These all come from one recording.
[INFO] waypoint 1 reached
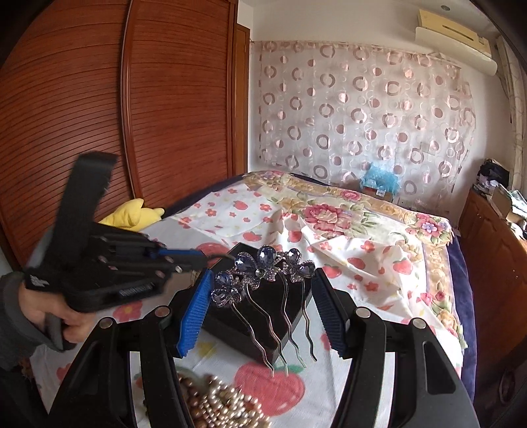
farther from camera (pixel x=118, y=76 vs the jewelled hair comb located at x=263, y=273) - Pixel x=118, y=76.
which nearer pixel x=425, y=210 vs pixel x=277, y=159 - Pixel x=425, y=210.
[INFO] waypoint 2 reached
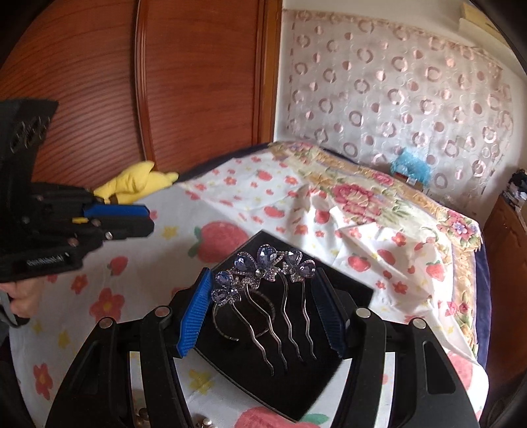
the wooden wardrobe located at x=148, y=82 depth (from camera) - 55.7 centimeters.
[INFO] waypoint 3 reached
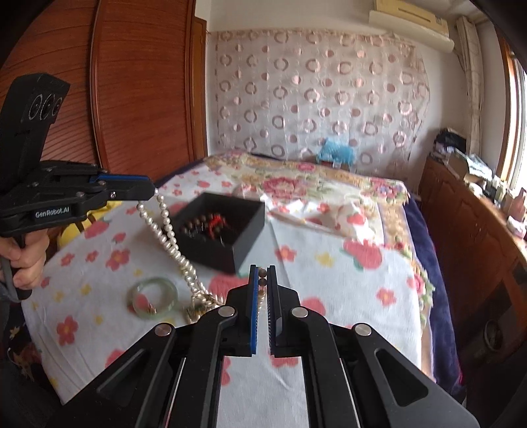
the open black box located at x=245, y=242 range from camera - 29.4 centimeters.
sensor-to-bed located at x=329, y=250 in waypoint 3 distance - 32.9 centimeters.
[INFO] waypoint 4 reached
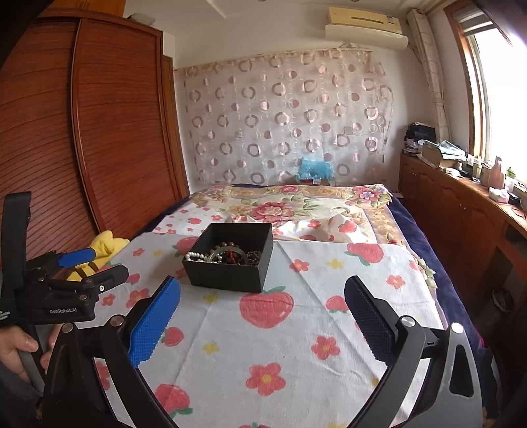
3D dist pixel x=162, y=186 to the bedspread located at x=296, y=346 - 132.0 centimeters.
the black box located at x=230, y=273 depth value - 29.1 centimeters.
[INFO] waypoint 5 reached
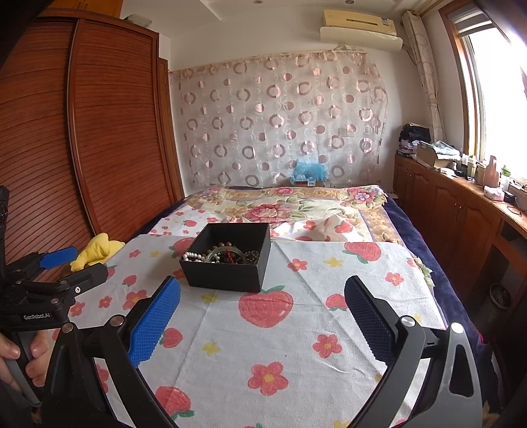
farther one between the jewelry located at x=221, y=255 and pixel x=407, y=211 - Pixel x=407, y=211.
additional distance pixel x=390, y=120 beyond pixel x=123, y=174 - 70.4 centimeters.
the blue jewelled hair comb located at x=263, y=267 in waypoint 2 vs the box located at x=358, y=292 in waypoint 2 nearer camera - The blue jewelled hair comb.
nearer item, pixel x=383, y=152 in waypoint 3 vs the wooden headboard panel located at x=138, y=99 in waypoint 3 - The wooden headboard panel located at x=138, y=99 in waypoint 3.
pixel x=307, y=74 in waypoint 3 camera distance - 154.4 centimeters.
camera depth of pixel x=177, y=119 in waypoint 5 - 201.8 centimeters.
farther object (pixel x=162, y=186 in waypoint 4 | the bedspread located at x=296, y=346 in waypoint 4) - Pixel x=162, y=186 in waypoint 4.
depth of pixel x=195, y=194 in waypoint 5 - 148.9 centimeters.
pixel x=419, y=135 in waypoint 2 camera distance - 122.7 centimeters.
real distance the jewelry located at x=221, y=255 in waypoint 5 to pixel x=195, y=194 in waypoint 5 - 123.8 centimeters.
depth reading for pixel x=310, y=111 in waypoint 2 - 178.3 centimeters.
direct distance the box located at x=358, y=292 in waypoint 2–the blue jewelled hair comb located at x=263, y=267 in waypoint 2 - 9.8 centimeters.
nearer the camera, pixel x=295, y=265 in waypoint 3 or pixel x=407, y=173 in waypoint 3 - Pixel x=295, y=265 in waypoint 3.
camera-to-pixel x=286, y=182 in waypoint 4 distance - 219.1 centimeters.
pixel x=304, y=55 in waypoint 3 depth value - 142.9 centimeters.
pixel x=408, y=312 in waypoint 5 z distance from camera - 21.5 centimeters.
